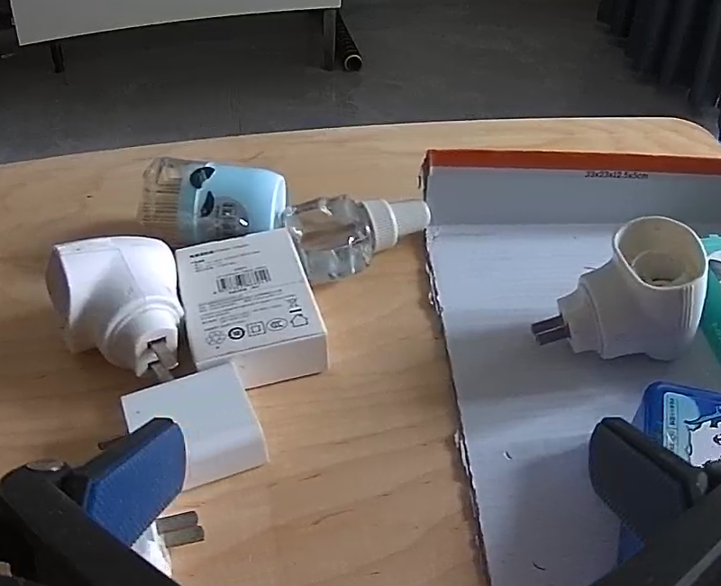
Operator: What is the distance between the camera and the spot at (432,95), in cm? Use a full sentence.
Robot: Looking through the camera, the spot at (432,95) is about 124.2cm away.
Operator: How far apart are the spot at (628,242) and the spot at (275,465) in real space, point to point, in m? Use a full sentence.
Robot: Measured point to point, the spot at (628,242) and the spot at (275,465) are 0.181m apart.
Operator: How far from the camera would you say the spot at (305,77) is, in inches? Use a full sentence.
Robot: Measured from the camera, the spot at (305,77) is 50.4in away.
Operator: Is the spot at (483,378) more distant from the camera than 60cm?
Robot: no
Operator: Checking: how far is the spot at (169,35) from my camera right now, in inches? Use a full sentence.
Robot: The spot at (169,35) has a depth from the camera of 55.6in.
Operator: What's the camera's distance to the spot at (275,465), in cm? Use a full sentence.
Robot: The spot at (275,465) is at a depth of 26.0cm.
